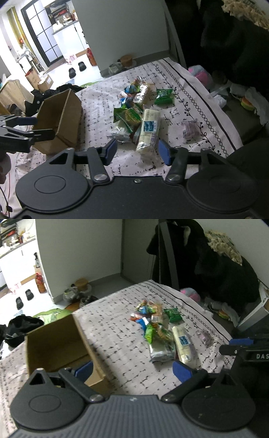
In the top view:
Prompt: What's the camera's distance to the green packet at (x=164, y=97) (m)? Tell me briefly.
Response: The green packet at (x=164, y=97) sits 0.37 m from the camera.

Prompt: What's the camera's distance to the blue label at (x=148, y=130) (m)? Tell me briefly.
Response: The blue label at (x=148, y=130) sits 0.30 m from the camera.

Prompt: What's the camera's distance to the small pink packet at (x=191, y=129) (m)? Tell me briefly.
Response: The small pink packet at (x=191, y=129) sits 0.29 m from the camera.

